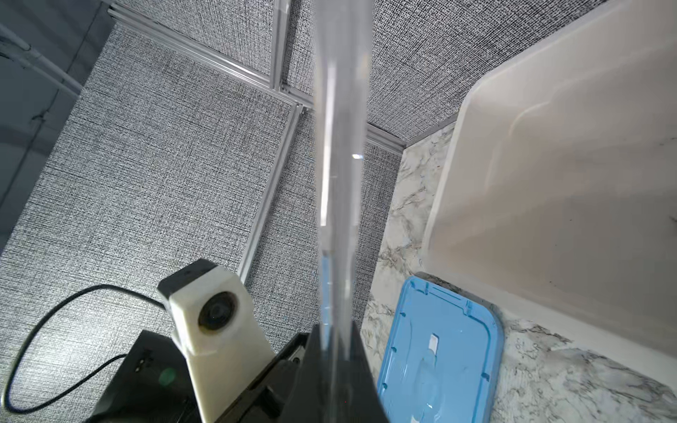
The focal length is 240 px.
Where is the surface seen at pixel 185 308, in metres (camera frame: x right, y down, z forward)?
(-0.068, 0.047, 0.112)

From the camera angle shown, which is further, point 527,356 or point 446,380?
point 446,380

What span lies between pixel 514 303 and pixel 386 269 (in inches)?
20.21

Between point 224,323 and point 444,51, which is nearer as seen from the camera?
point 224,323

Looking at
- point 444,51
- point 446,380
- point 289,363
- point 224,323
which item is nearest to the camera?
point 224,323

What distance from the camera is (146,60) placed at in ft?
2.271

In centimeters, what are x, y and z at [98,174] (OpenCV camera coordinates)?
(-62.3, -7.3, 64.0)

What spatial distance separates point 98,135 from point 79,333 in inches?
19.33

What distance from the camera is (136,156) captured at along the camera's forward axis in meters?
0.666

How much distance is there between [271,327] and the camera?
2.360 feet

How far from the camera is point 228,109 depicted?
0.742 meters

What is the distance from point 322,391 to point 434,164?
0.642 m

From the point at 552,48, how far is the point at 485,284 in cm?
22.0

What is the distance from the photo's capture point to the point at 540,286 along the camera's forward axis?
1.032ft

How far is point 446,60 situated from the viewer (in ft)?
1.685

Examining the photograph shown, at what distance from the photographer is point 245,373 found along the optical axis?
0.149 meters

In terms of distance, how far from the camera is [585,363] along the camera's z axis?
25.5 cm

